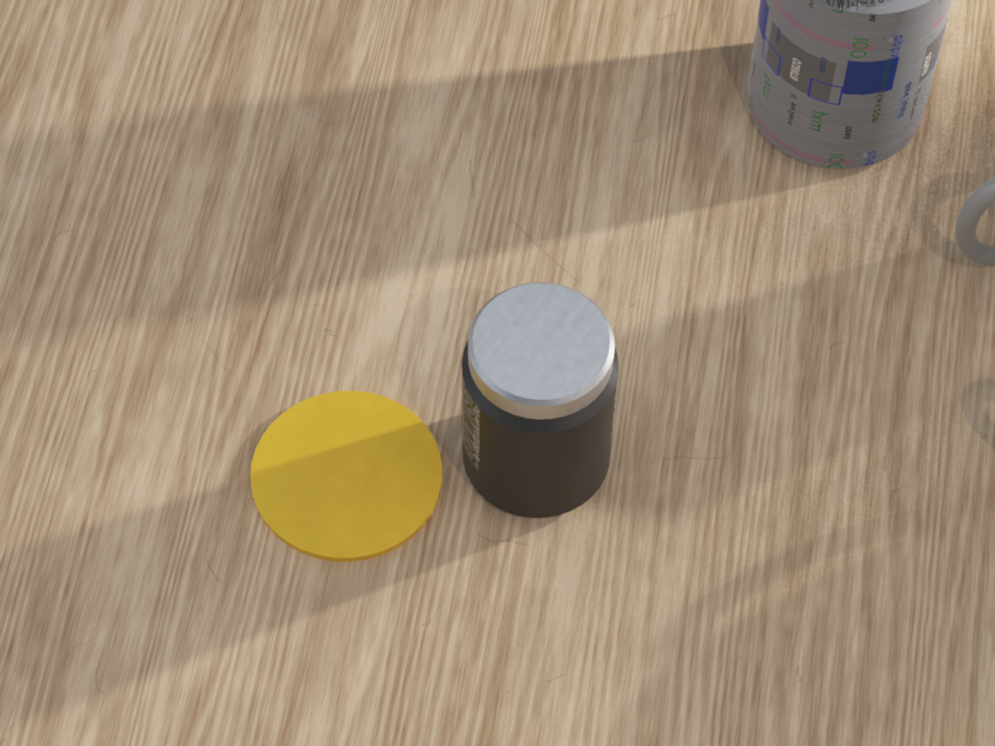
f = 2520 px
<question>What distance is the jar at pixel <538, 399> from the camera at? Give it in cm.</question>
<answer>~106.4 cm</answer>
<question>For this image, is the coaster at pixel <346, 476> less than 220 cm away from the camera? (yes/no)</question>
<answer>yes</answer>
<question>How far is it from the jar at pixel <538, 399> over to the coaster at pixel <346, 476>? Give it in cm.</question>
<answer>~13.2 cm</answer>
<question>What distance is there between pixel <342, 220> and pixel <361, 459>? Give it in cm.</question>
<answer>~13.8 cm</answer>
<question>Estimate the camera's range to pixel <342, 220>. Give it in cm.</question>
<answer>~123.7 cm</answer>
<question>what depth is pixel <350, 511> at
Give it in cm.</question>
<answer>~114.8 cm</answer>
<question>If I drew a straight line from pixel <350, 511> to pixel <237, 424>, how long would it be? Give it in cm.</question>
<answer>~7.2 cm</answer>
